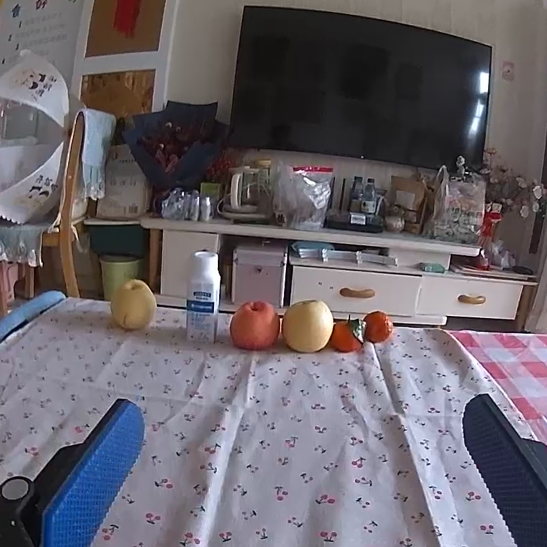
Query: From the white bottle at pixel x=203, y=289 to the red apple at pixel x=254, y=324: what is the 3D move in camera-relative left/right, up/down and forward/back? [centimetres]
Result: 7.7 cm right / 5.2 cm down / 0.1 cm back
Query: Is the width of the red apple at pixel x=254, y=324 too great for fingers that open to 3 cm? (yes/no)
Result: yes
